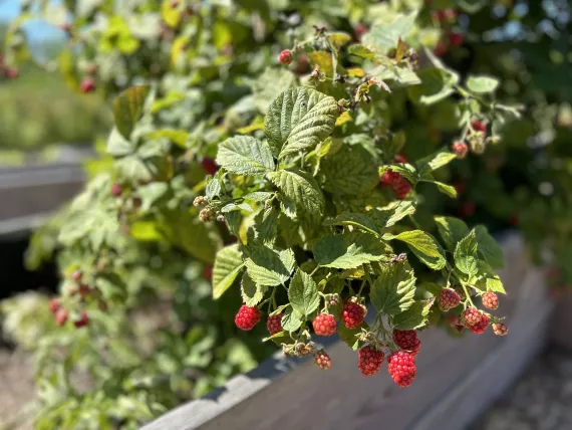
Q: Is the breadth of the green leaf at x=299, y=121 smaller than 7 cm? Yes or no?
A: Yes
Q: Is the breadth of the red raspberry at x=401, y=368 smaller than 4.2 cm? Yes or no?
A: Yes
